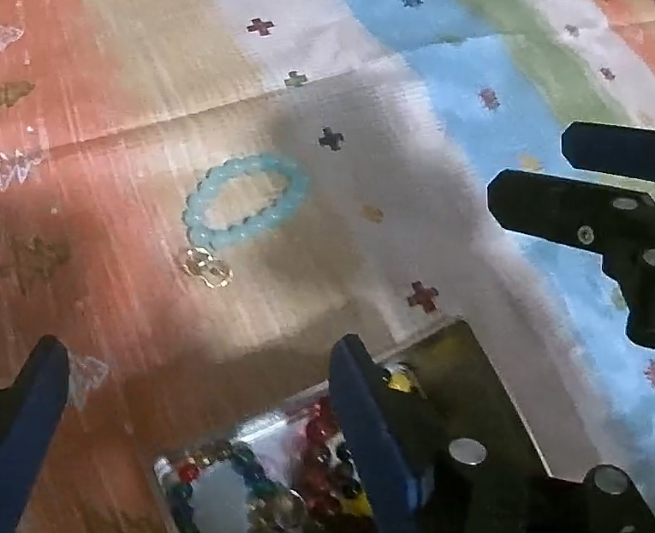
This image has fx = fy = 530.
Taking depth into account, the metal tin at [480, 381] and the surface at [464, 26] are 12.6 inches apart.
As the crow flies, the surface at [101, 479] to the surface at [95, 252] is 4.6 inches.
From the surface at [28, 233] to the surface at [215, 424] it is 5.6 inches.
